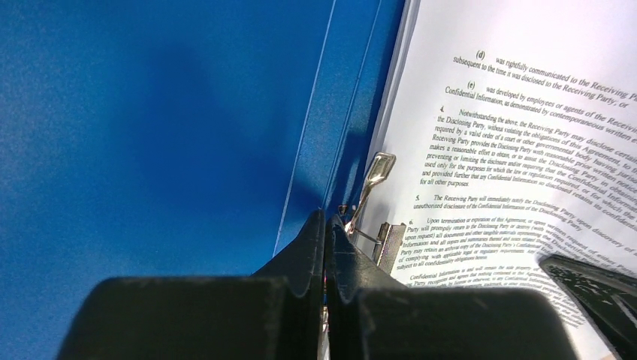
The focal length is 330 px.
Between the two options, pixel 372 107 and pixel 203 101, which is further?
pixel 372 107

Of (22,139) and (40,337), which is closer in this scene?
(22,139)

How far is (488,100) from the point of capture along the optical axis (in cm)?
15.6

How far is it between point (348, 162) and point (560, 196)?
13.9 cm

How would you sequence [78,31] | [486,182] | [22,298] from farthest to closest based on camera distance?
[486,182] > [22,298] > [78,31]

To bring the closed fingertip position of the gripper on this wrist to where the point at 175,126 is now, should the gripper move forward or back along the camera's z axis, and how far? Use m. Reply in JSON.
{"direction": "back", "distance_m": 0.027}

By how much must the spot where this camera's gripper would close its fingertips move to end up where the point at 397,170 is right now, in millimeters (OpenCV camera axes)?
(35, -24, 5)

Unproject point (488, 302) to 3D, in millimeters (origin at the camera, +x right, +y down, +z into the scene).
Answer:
(16, 12, 32)

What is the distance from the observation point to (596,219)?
0.189 metres

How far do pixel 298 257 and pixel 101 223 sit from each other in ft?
0.291

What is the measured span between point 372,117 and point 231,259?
9.2cm

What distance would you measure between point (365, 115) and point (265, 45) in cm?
5.1

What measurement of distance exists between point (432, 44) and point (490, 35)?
30 mm

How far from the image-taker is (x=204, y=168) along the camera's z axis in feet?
0.433

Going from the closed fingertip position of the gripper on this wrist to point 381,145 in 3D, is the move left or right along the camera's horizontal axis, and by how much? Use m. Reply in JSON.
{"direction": "right", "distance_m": 0.026}

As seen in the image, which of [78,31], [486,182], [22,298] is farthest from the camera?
[486,182]

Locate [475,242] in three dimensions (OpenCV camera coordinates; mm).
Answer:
(90, 37, 192)

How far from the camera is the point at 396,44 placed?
135 millimetres

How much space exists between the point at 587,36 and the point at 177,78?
18.9 cm

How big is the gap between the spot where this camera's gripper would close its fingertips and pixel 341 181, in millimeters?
21

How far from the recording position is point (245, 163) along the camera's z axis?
0.136 meters

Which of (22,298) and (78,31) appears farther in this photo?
(22,298)

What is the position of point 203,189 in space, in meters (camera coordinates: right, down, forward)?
(-0.050, 0.004, 0.135)

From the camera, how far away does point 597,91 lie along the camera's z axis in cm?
17.0

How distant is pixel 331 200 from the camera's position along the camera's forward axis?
15.4cm

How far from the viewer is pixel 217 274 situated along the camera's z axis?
0.497 feet

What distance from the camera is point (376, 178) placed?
15.1 cm
